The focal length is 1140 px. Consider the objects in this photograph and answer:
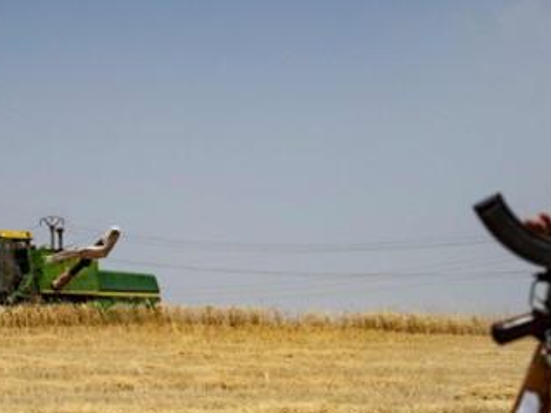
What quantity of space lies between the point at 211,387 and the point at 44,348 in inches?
258

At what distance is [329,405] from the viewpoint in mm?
12172

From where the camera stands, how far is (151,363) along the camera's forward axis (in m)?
19.0

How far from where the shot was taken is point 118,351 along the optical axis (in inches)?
838

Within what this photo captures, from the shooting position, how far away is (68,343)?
22525 mm

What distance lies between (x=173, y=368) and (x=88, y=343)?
5334 millimetres

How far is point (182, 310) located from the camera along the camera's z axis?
27.3 meters

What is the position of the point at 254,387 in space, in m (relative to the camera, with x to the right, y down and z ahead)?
(-0.29, 2.52, 15.85)

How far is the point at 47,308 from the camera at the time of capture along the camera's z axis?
1010 inches

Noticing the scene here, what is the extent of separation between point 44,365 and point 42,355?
183 centimetres

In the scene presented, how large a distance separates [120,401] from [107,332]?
38.3ft

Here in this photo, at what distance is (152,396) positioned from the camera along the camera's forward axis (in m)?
13.9

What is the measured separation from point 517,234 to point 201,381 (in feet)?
42.1

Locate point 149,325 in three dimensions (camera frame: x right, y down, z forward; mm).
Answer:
(-2915, 2758, 26333)

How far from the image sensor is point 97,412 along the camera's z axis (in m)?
11.5

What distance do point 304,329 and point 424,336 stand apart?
10.9ft

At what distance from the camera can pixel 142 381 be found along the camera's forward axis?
16.4 meters

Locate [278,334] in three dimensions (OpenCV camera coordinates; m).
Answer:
(0.08, 3.01, 26.77)
